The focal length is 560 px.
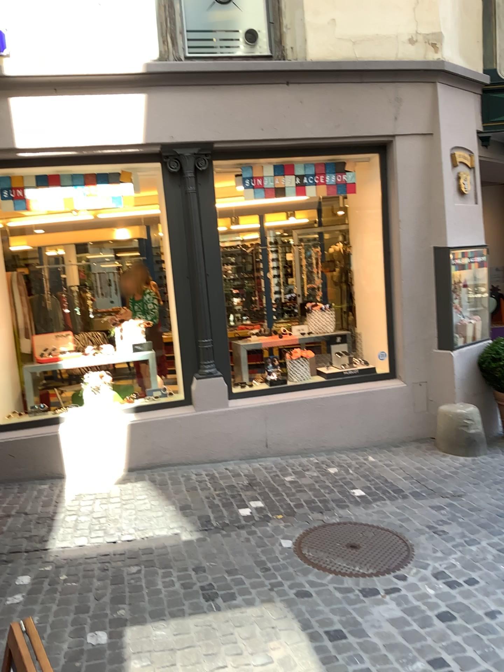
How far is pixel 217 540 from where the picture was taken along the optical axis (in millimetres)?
3586

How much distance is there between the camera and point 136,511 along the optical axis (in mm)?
4082

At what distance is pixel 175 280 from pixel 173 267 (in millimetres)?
117

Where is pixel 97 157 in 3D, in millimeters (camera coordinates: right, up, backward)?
(-1279, 1448, -4598)

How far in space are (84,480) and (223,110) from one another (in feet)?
10.9

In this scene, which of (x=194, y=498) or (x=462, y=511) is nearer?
(x=462, y=511)

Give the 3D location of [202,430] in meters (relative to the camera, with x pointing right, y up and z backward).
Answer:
(-0.45, -0.86, -4.98)

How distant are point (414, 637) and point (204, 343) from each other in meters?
3.02

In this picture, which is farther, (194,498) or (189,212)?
(189,212)

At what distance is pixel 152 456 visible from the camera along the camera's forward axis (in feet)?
16.3

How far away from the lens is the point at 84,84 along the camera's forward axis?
4.42 m

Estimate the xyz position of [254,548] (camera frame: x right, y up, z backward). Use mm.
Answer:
(10, -1324, -3457)

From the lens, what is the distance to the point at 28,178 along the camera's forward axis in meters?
4.57

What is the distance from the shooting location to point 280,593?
9.62 feet

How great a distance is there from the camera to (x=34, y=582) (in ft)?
10.2

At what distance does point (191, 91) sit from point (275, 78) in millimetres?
737

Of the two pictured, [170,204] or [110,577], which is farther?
[170,204]

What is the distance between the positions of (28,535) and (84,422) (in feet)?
4.03

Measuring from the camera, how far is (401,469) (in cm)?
473

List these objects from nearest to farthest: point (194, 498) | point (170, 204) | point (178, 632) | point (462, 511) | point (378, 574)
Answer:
point (178, 632) → point (378, 574) → point (462, 511) → point (194, 498) → point (170, 204)

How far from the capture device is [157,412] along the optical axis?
4918mm

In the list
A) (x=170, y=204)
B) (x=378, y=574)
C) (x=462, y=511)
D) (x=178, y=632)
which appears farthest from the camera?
(x=170, y=204)

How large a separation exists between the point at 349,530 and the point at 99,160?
3.47 metres
